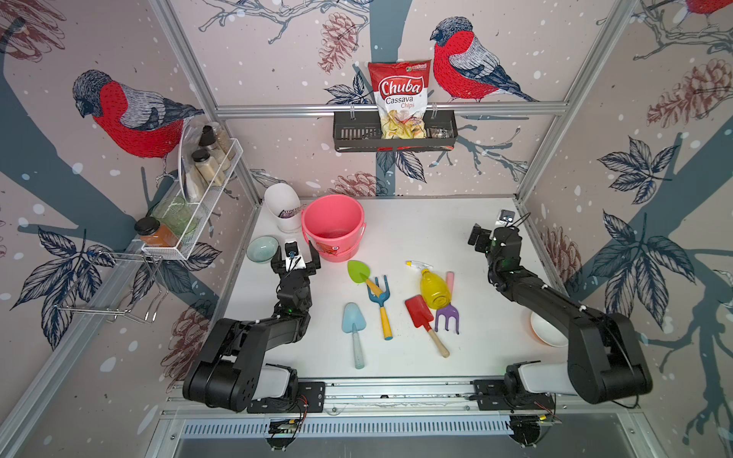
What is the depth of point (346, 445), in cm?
68.5
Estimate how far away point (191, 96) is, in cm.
87.5
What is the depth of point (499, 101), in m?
0.969
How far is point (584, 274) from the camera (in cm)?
91.9
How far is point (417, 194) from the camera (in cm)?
127.2
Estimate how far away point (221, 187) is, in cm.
82.5
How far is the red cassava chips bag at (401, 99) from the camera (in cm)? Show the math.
Physical span ≈ 15.7 cm
Endpoints: (375, 100), (427, 98)
Span in the image = √((427 − 375)² + (100 − 98)²) = 52 px
Focal length ≈ 280 px
Distance from the camera = focal length × physical span ÷ span in the image = 280 × 15.7 ÷ 52 = 84.5 cm
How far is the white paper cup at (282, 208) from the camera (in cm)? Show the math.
Physical span ≈ 19.9 cm
Endpoints: (282, 183), (282, 233)
Span in the image = 233 − 183 = 50 px
Distance from the camera = focal length × physical span ÷ span in the image = 280 × 19.9 ÷ 50 = 111.4 cm
